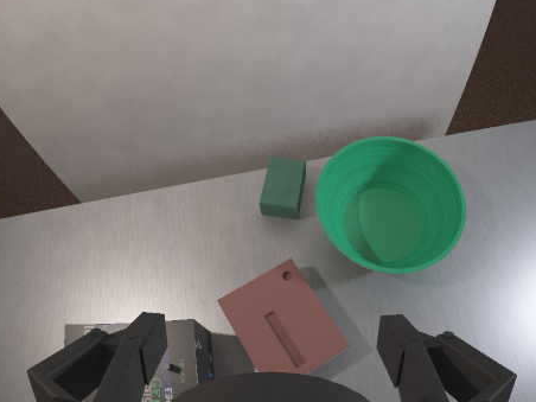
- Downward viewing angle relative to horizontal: 60 deg
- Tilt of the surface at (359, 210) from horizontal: 0 deg
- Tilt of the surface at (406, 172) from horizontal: 61 deg
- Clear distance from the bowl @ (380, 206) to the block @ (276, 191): 1.1 inches
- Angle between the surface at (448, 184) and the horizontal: 70 deg
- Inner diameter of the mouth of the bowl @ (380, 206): 5.4 inches
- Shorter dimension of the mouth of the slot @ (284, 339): 0.4 inches
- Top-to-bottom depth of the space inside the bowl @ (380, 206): 2.1 inches
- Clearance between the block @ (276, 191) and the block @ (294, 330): 2.1 inches
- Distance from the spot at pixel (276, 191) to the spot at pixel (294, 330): 5.6 inches
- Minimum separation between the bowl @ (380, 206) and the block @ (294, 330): 1.6 inches
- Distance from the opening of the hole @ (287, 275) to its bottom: 0.2 inches
